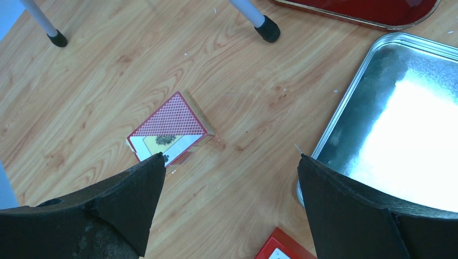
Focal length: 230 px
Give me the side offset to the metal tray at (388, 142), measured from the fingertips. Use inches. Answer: 5.7 inches to the right, roughly.
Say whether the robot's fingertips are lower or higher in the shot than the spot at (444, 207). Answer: The robot's fingertips are higher in the shot.
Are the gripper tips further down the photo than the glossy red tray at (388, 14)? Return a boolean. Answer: True.
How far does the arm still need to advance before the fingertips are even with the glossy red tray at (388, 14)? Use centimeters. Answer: 14.6 centimeters in the pointing direction.
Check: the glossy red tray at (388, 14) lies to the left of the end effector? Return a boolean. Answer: False
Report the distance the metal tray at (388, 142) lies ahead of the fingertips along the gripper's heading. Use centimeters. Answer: The metal tray at (388, 142): 4.6 centimeters.
